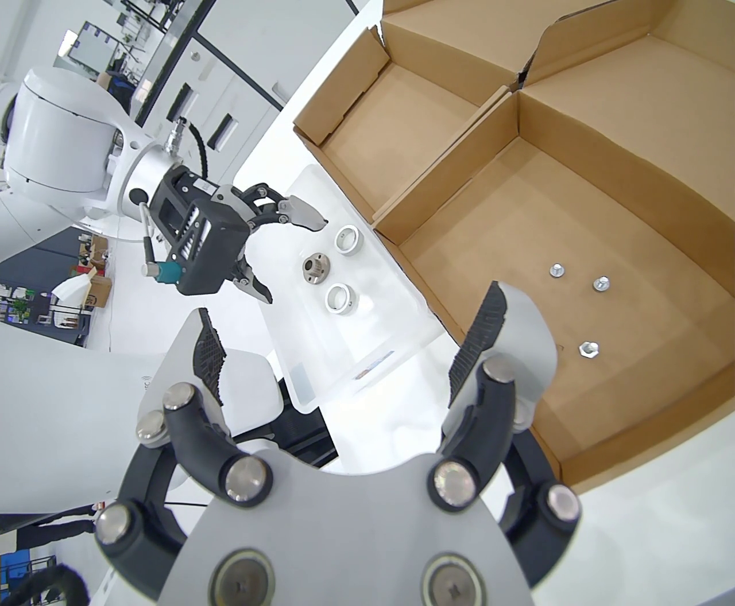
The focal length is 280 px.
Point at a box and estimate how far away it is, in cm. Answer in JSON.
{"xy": [100, 287], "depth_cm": 359.0}
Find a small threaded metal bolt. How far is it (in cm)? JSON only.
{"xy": [600, 284], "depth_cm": 24.9}
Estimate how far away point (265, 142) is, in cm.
69.4
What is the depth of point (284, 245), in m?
0.502
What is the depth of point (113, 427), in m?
0.340
